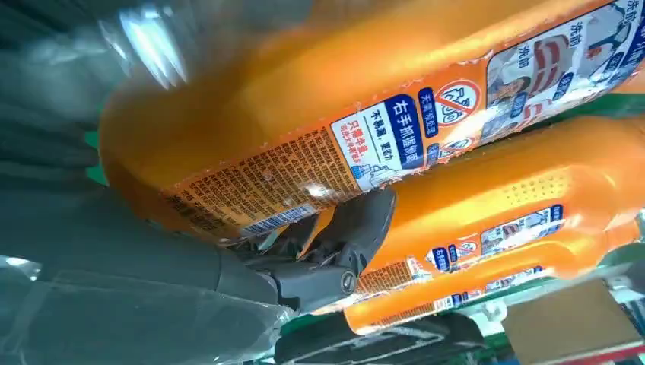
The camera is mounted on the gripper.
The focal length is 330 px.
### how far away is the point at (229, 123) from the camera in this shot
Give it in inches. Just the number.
4.4

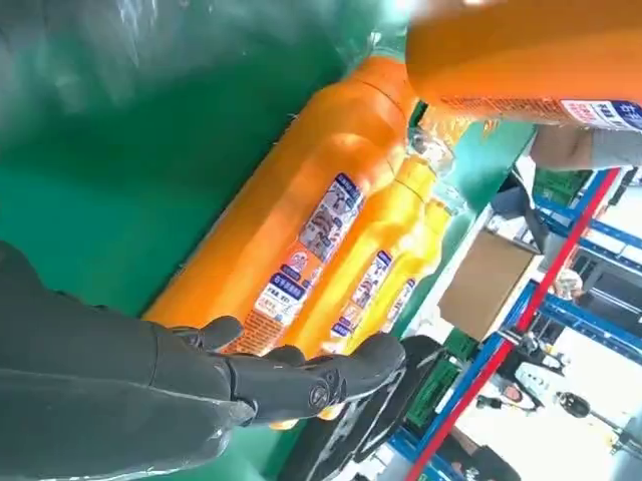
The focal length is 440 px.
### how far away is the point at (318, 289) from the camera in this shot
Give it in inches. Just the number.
14.8

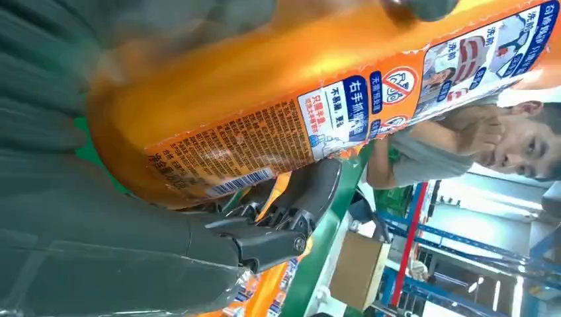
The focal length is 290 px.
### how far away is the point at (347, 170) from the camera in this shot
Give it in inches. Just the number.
32.9

